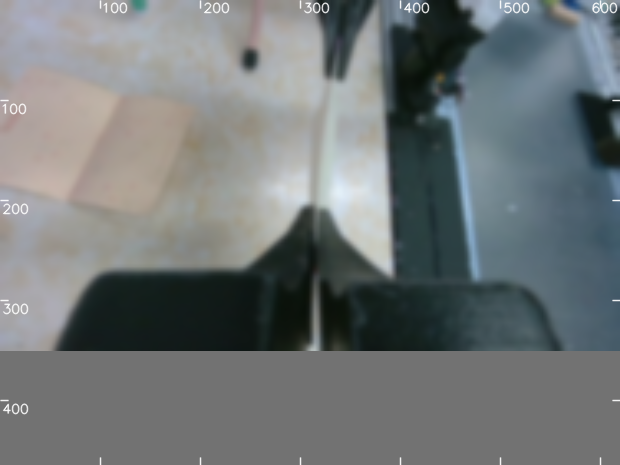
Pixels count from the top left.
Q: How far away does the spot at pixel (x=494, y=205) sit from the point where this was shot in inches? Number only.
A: 19.7
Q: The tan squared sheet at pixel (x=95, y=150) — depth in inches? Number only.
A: 14.2
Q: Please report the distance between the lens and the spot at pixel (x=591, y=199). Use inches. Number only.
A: 22.2
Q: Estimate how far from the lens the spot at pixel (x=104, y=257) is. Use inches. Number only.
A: 13.1
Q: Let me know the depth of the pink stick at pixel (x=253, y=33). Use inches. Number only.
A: 17.0
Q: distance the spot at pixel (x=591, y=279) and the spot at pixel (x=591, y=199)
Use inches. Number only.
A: 5.8
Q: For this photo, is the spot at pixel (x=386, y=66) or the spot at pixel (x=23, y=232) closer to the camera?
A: spot at pixel (x=23, y=232)
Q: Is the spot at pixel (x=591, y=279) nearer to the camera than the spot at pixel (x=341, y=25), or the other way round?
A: spot at pixel (x=341, y=25)
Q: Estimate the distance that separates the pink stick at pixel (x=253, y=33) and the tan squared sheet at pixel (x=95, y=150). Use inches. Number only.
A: 9.7
